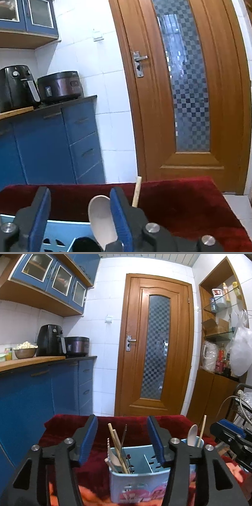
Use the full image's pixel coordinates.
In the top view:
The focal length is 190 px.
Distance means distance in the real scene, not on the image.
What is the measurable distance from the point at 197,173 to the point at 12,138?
1.218 meters

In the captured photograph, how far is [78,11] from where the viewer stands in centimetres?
131.3

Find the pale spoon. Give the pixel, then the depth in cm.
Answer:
[103,223], 16.7 cm

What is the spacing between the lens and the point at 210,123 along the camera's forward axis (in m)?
1.226

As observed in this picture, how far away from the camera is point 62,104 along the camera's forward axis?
107.1cm

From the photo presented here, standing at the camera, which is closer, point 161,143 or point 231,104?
point 231,104

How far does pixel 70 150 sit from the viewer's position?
1.152m

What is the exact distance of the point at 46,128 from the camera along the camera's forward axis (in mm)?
963

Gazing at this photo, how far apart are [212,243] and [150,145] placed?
134.6 cm

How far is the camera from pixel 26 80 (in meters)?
1.012

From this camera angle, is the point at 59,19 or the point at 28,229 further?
the point at 59,19

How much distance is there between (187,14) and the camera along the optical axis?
109.9 centimetres

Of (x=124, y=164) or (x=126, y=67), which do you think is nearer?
(x=126, y=67)

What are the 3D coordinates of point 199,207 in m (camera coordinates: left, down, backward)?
(-0.147, 0.145, -0.324)

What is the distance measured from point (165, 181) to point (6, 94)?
99.2 cm

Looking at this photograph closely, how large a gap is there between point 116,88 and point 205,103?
2.093 ft

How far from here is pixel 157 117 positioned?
134.5 centimetres

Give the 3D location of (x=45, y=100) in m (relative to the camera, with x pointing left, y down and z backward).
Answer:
(0.552, -0.188, -1.252)
